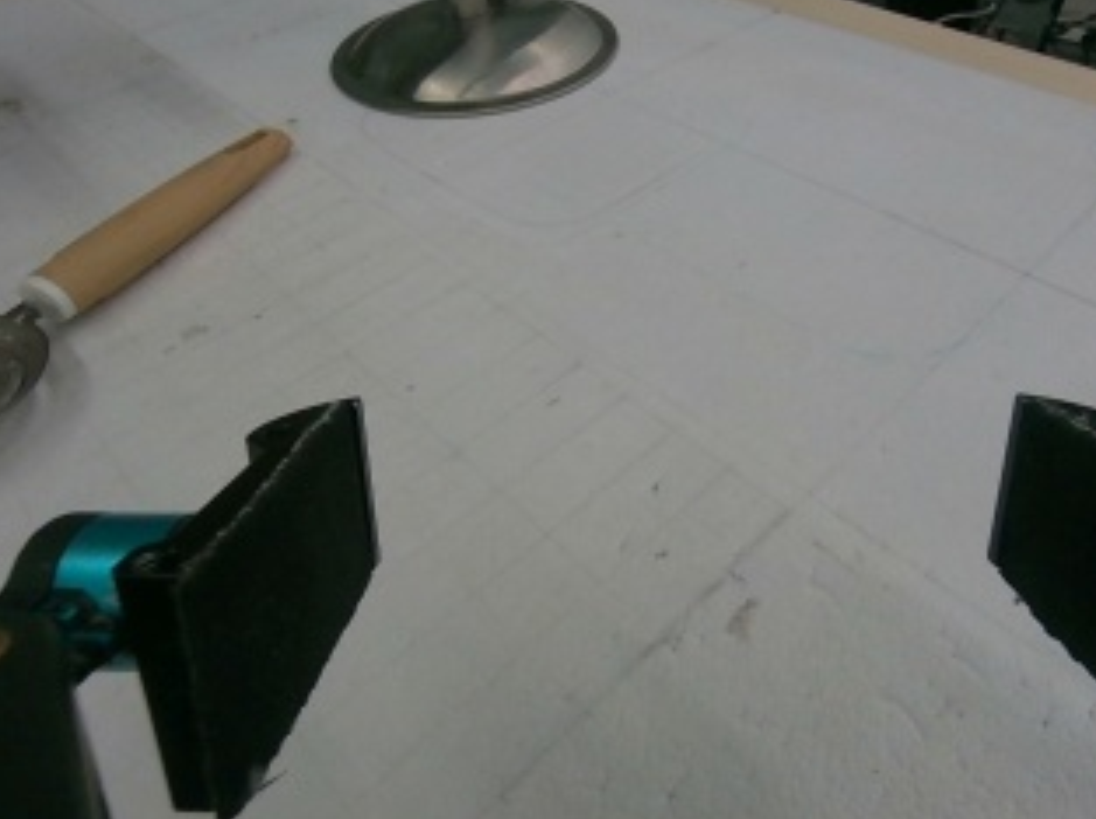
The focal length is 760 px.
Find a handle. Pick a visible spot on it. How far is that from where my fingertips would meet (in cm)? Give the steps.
Where the fingertips would meet: pixel (661, 449), depth ~ 11.2 cm
Handle: pixel (92, 267), depth ~ 25.6 cm
Ahead = object depth - fingertip depth = 25.6 - 11.2 = 14.4 cm
Right of the fingertips ~ -18.1 cm
Down from the fingertips ~ -5.3 cm
Distance = sqrt(ahead**2 + right**2 + down**2) = sqrt(14.4**2 + (-18.1)**2 + (-5.3)**2) = 23.7 cm
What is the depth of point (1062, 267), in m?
0.25
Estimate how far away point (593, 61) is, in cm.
37.5
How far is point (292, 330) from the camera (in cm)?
25.0
